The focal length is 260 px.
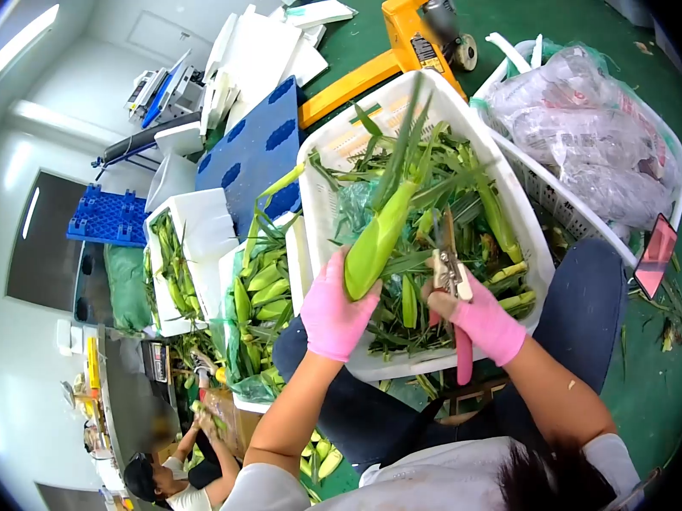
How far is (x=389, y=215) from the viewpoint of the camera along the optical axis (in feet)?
1.00

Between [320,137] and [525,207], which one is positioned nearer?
[525,207]

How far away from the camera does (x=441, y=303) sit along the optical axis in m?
0.25

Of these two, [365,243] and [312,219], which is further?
[312,219]

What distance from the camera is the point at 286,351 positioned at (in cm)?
50.7

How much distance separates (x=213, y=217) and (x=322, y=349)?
1.02 meters

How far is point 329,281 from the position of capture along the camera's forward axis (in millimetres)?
336

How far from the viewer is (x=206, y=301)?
3.488ft

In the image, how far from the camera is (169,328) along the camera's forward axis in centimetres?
128.4

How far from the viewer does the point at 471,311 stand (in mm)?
242

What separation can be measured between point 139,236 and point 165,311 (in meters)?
1.07

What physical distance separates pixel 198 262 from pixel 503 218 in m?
1.13

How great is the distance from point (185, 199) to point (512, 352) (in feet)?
3.91

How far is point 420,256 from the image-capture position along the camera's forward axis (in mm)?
354

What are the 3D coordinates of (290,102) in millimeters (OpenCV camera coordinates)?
(-271, -848, 1257)

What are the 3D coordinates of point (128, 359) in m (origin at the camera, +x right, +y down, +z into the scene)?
(-1.958, 0.995, 1.693)

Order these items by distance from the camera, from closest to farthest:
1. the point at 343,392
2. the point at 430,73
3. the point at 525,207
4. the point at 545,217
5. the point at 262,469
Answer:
the point at 262,469, the point at 525,207, the point at 343,392, the point at 430,73, the point at 545,217

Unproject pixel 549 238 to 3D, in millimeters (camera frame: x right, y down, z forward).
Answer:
(614, -48, 586)

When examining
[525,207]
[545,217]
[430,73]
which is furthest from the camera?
[545,217]

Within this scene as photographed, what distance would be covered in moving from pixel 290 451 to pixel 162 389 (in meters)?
2.17

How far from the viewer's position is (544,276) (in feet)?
1.08

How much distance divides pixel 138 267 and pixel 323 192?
6.038 feet

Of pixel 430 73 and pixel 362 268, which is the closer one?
pixel 362 268
